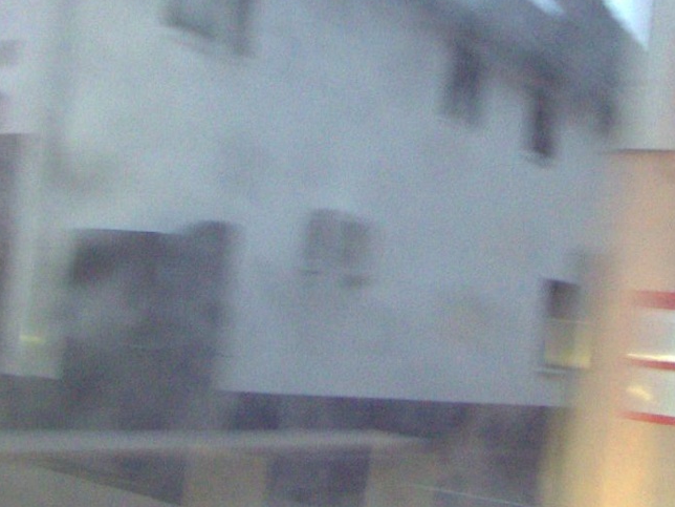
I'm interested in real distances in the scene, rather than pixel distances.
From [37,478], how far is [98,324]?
143 cm

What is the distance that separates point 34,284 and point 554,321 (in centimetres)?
1031

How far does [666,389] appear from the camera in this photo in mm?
5973

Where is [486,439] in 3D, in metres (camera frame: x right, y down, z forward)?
(2.20, 2.63, 14.99)

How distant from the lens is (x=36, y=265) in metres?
8.93

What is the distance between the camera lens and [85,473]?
8786mm

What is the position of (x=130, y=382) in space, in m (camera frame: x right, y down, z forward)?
(-1.76, 1.07, 8.79)

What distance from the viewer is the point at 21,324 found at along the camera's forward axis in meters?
8.82

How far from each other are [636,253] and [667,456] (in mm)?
1254

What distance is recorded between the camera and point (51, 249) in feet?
29.4

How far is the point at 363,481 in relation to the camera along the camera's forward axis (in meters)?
12.6

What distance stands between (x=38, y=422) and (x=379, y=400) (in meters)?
5.01

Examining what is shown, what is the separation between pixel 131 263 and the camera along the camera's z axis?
907cm

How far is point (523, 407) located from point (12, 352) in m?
9.13

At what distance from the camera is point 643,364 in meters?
6.50

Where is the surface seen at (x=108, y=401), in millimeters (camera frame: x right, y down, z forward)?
(-1960, 1230, 8842)

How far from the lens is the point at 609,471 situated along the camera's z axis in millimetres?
6520
